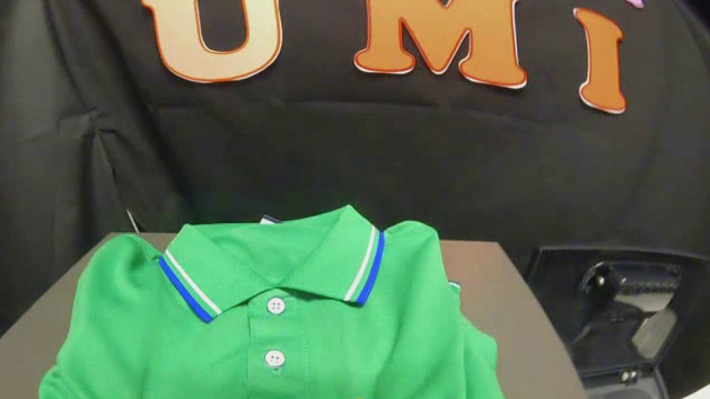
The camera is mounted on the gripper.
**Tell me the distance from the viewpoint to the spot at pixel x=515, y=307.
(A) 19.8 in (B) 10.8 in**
B

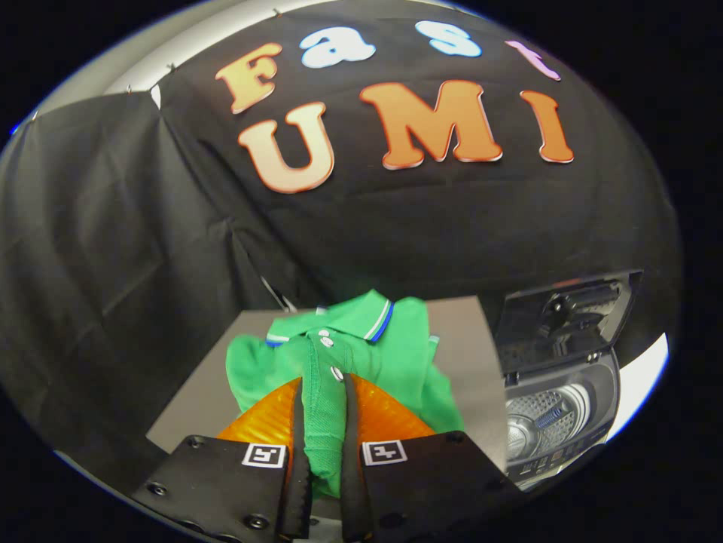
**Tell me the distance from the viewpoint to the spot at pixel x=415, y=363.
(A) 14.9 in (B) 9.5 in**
B

